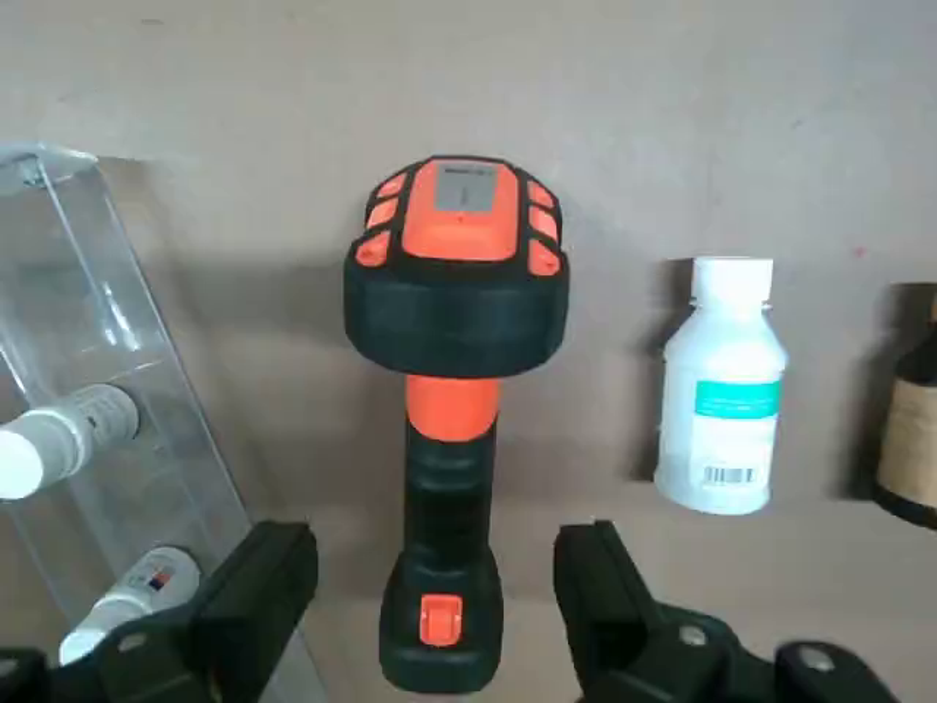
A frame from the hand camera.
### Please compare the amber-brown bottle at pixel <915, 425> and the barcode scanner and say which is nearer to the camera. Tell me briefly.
It looks like the barcode scanner is nearer.

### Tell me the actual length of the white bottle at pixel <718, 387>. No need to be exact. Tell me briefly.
10 centimetres.

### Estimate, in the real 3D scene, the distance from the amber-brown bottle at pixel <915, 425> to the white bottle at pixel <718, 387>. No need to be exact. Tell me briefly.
They're about 9 centimetres apart.

